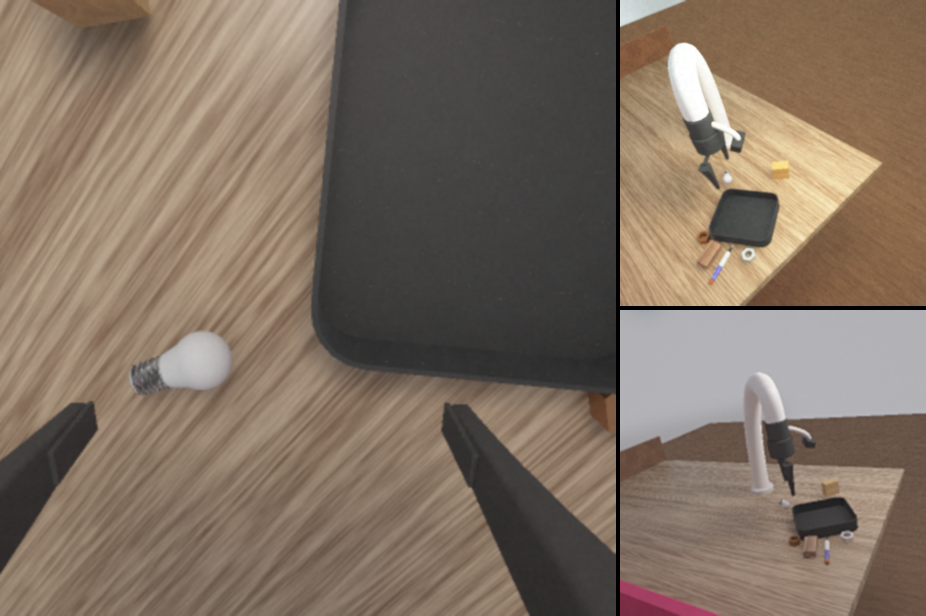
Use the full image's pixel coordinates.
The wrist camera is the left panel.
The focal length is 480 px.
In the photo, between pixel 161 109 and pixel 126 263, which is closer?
pixel 161 109

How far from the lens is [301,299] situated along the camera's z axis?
23.6 cm

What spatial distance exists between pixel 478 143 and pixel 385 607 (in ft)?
0.881

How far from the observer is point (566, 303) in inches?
9.05

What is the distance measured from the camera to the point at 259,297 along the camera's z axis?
0.236 m

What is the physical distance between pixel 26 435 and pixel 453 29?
0.294m

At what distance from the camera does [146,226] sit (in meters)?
0.227

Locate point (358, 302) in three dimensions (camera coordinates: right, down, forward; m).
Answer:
(0.024, -0.003, 0.232)

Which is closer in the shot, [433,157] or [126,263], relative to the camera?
[433,157]

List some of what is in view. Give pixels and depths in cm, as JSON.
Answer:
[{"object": "tray", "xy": [517, 191], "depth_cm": 21.5}, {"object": "bulb", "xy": [184, 366], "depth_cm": 21.8}]

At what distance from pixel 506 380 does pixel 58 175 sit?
0.734 feet

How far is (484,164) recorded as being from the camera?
0.212m

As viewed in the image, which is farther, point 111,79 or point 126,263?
point 126,263

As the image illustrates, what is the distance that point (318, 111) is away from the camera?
0.691 ft

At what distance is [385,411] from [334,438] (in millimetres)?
32

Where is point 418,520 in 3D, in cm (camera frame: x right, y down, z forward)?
(6.2, 12.1, 27.2)

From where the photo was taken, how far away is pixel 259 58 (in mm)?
205

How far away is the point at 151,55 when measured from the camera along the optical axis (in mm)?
205
